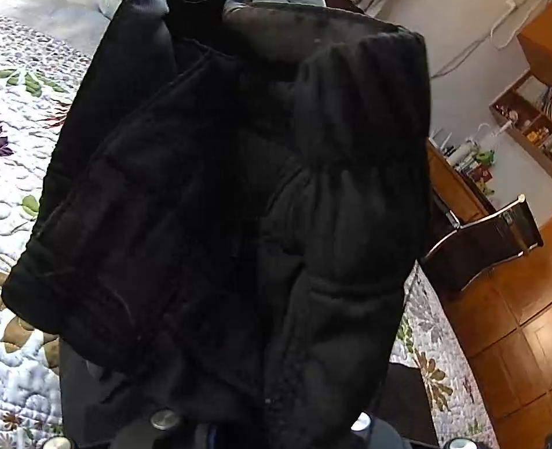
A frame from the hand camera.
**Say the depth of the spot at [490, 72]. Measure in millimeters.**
2278mm.

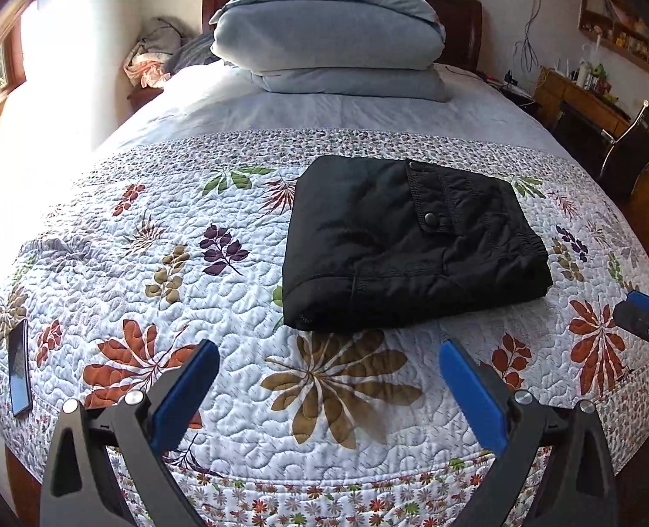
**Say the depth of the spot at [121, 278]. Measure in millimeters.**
288mm.

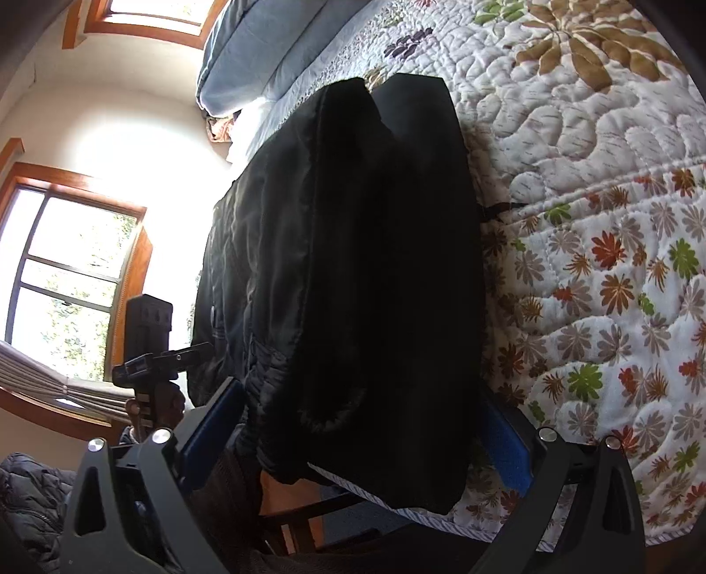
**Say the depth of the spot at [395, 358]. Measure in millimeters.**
96mm.

